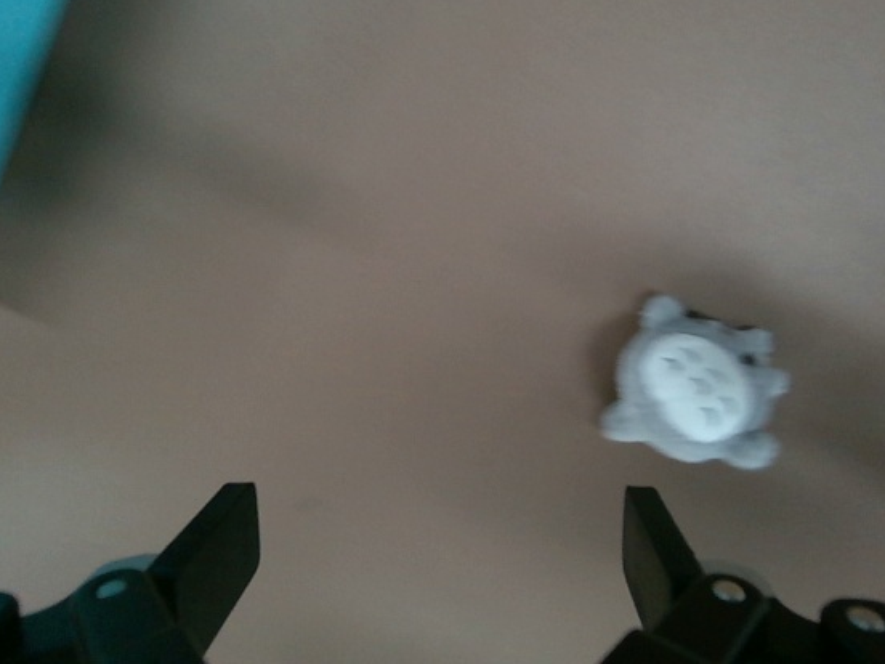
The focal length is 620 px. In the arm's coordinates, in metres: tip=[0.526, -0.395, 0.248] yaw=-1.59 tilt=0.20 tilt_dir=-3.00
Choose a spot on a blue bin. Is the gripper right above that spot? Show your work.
Blue bin: at (12, 39)
Spot straight below the gripper: (449, 272)
Error right in the image ≈ -0.219 m
Error up in the image ≈ 0.142 m
Image right, in the arm's axes = (cos(yaw), sin(yaw)) = (cos(-1.59), sin(-1.59)) = (-0.019, -1.000)
Image up, in the arm's axes = (-sin(yaw), cos(yaw)) = (1.000, -0.019)
Move = error right × image right + error up × image up = -0.219 × (-0.019, -1.000) + 0.142 × (1.000, -0.019) = (0.146, 0.216) m
Goal = tip + move = (0.526, -0.395) + (0.146, 0.216) = (0.672, -0.179) m
Distance to move = √(0.146² + 0.216²) = 0.261 m
Lined up (within 0.02 m)? 0.261 ≥ 0.02, so no
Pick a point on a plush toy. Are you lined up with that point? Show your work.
Plush toy: at (696, 401)
Spot straight below the gripper: (449, 272)
Error right in the image ≈ 0.147 m
Error up in the image ≈ -0.070 m
Image right, in the arm's axes = (cos(yaw), sin(yaw)) = (cos(-1.59), sin(-1.59)) = (-0.019, -1.000)
Image up, in the arm's axes = (-sin(yaw), cos(yaw)) = (1.000, -0.019)
Move = error right × image right + error up × image up = 0.147 × (-0.019, -1.000) + (-0.070) × (1.000, -0.019) = (-0.073, -0.146) m
Goal = tip + move = (0.526, -0.395) + (-0.073, -0.146) = (0.453, -0.541) m
Distance to move = √((-0.073)² + (-0.146)²) = 0.163 m
Lined up (within 0.02 m)? 0.163 ≥ 0.02, so no
